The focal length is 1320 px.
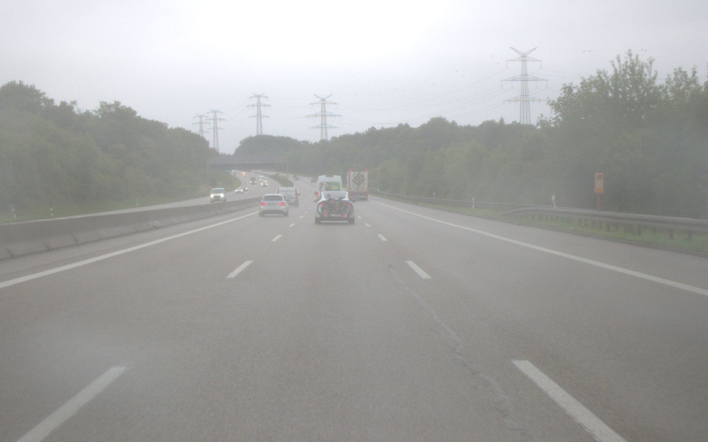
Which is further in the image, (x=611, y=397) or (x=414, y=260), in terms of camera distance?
(x=414, y=260)

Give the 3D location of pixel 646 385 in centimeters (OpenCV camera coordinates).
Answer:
(236, 132, 1069)

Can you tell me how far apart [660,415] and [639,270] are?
16951 mm

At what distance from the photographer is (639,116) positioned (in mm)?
65428

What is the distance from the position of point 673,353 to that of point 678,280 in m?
10.8

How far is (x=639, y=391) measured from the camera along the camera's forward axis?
10.2 meters

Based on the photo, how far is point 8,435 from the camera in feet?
27.8

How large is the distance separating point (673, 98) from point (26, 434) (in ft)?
195

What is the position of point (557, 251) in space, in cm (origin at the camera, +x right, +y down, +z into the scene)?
(528, 80, 3437)

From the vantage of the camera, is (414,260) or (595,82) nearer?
(414,260)

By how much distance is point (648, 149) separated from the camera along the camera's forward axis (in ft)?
183

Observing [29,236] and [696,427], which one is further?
[29,236]

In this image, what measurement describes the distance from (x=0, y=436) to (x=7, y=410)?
112cm

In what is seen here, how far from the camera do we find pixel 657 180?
59.4m

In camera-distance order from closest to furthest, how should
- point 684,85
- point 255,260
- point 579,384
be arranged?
1. point 579,384
2. point 255,260
3. point 684,85

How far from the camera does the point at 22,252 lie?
31.2 m

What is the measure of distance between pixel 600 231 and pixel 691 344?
109 ft

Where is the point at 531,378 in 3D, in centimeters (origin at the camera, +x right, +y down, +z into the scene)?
(148, 130, 1100)

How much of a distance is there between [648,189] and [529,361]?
162ft

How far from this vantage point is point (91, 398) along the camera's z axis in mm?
9909

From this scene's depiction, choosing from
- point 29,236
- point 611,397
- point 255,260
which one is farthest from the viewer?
point 29,236

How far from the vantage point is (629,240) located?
40.9 meters

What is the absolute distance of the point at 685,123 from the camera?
54974 mm
